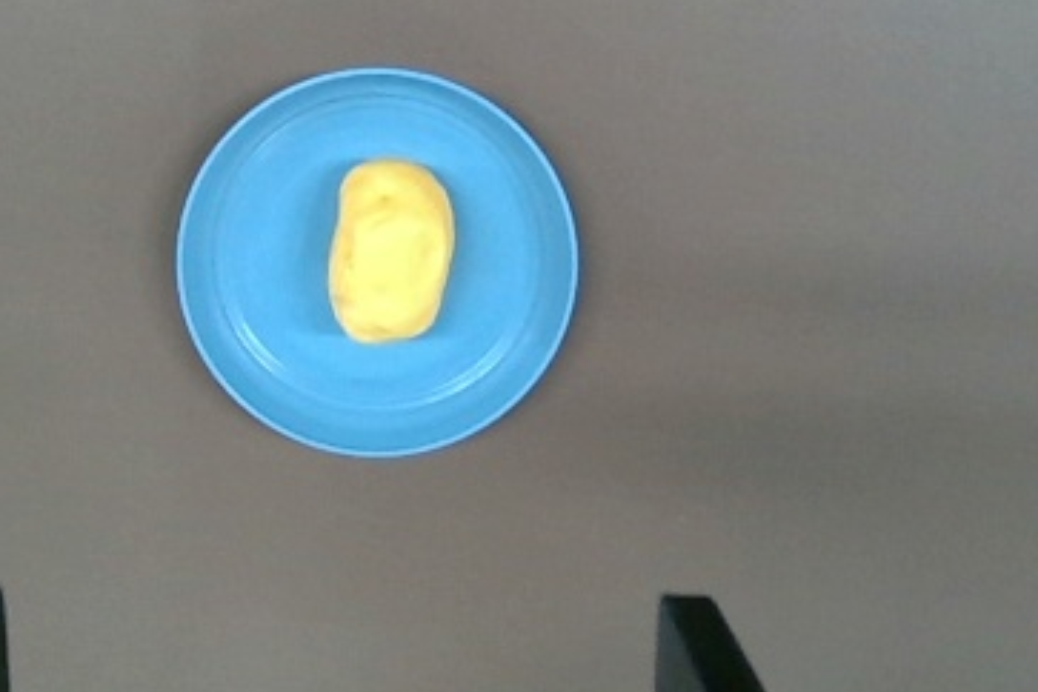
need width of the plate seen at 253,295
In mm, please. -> It's about 201mm across.
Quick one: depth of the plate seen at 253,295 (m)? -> 0.565m from the camera.
